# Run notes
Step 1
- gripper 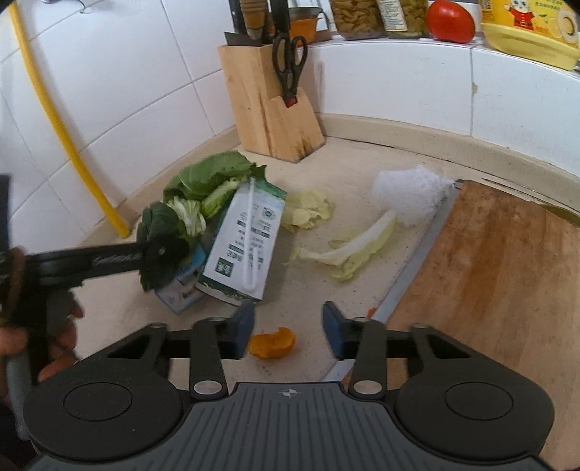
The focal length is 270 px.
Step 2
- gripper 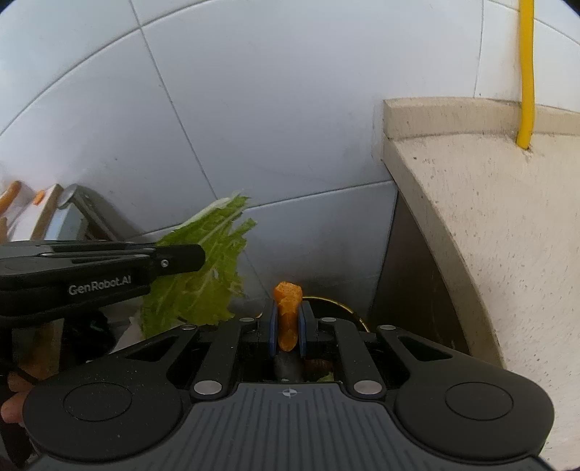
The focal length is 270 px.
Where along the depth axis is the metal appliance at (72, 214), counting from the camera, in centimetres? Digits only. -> 23.5
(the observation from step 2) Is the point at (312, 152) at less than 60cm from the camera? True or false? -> True
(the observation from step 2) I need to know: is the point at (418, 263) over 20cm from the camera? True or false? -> True
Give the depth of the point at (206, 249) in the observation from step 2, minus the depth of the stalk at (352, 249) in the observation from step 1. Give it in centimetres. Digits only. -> -6.3
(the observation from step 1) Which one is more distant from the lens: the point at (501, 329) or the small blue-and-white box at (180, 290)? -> small blue-and-white box at (180, 290)
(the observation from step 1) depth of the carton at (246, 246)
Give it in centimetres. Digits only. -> 23.4
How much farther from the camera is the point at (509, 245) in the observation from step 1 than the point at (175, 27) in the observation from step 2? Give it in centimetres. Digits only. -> 3.2
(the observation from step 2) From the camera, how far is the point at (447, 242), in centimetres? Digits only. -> 18.5
